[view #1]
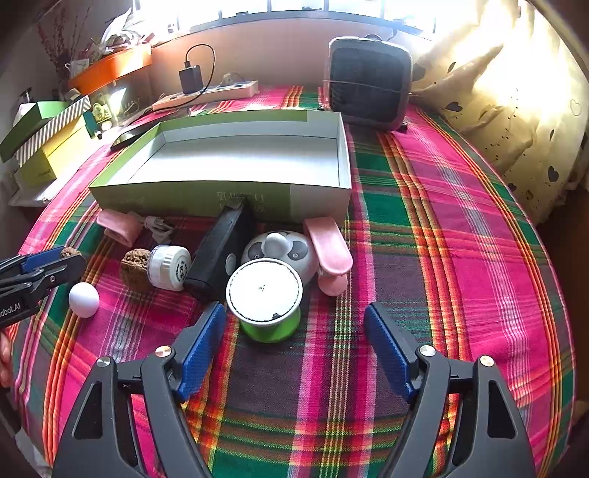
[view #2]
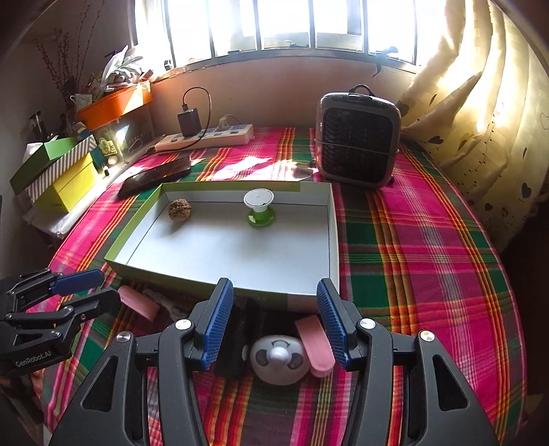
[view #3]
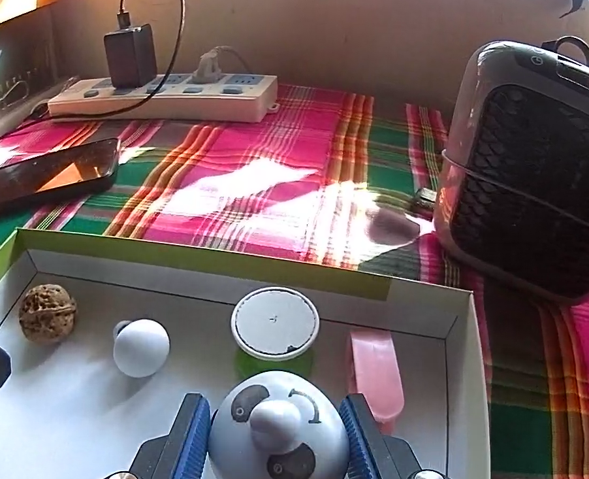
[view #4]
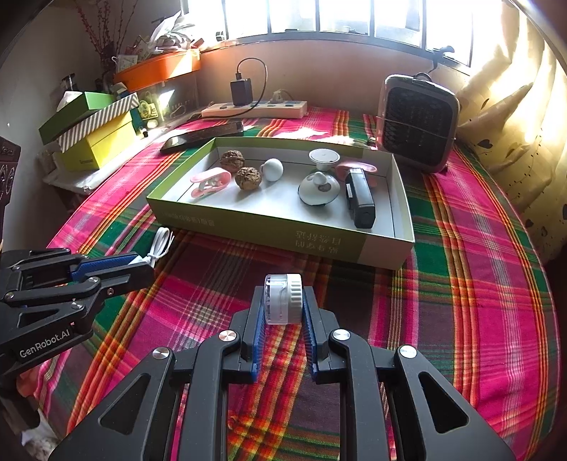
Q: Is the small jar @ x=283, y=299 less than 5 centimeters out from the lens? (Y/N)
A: N
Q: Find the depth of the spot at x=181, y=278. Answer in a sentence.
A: Relative to the camera, the spot at x=181, y=278 sits at a depth of 16.7 centimeters.
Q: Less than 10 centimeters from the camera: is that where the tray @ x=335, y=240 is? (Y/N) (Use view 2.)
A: N
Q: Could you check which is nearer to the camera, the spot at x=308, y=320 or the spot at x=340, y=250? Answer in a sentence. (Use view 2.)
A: Of the spot at x=308, y=320 and the spot at x=340, y=250, the one in front from the camera's view is the spot at x=308, y=320.
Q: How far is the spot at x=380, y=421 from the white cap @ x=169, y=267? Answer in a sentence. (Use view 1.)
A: As the crow flies, the spot at x=380, y=421 to the white cap @ x=169, y=267 is 13.8 centimeters.
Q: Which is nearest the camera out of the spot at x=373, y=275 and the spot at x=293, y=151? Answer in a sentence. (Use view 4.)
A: Looking at the spot at x=373, y=275 and the spot at x=293, y=151, the camera sits closer to the spot at x=373, y=275.
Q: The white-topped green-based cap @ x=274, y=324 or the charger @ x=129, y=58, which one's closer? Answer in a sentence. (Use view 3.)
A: Measured from the camera, the closer of the charger @ x=129, y=58 and the white-topped green-based cap @ x=274, y=324 is the white-topped green-based cap.
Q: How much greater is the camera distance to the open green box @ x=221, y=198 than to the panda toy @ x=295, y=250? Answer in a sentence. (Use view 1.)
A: Relative to the camera, the open green box @ x=221, y=198 is deeper than the panda toy @ x=295, y=250 by 2.8 centimeters.
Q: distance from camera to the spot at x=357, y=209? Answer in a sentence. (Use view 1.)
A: The spot at x=357, y=209 sits 17.1 centimeters from the camera.
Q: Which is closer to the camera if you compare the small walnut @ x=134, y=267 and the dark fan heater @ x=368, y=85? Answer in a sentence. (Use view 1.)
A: Of the small walnut @ x=134, y=267 and the dark fan heater @ x=368, y=85, the one in front from the camera's view is the small walnut.
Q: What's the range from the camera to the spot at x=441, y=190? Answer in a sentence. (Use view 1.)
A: The spot at x=441, y=190 lies at roughly 19.2 centimeters from the camera.
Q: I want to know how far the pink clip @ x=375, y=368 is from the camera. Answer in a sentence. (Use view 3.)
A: From where the picture was taken, the pink clip @ x=375, y=368 is about 14.7 centimeters away.
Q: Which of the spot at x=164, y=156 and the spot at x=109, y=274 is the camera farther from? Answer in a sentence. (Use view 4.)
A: From the camera's viewpoint, the farther of the spot at x=164, y=156 and the spot at x=109, y=274 is the spot at x=164, y=156.
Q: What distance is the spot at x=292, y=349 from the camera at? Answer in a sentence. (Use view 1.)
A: The distance between the lens and the spot at x=292, y=349 is 11.0 centimeters.
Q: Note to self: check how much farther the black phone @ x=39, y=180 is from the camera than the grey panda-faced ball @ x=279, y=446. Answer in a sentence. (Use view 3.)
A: Behind the grey panda-faced ball @ x=279, y=446, at a greater camera distance, sits the black phone @ x=39, y=180, by 17.9 centimeters.
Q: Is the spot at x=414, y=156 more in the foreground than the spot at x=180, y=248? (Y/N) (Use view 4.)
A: N
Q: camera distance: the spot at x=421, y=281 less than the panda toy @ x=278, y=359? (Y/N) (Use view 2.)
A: N
